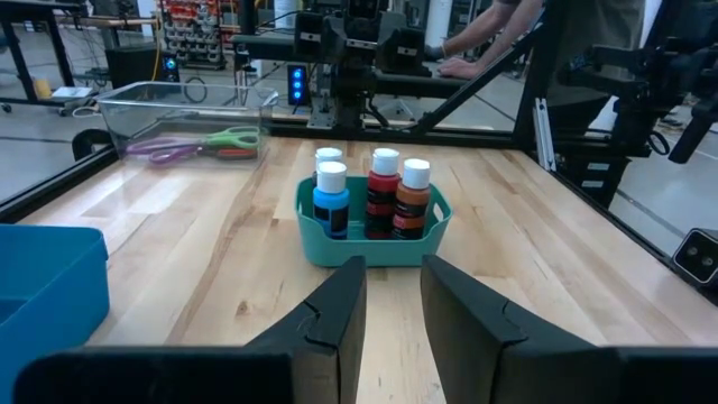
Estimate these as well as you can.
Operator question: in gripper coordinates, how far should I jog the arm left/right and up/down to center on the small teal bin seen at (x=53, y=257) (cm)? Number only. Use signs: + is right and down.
[-25.4, 8.0]

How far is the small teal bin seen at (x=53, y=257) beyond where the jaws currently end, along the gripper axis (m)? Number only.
0.154

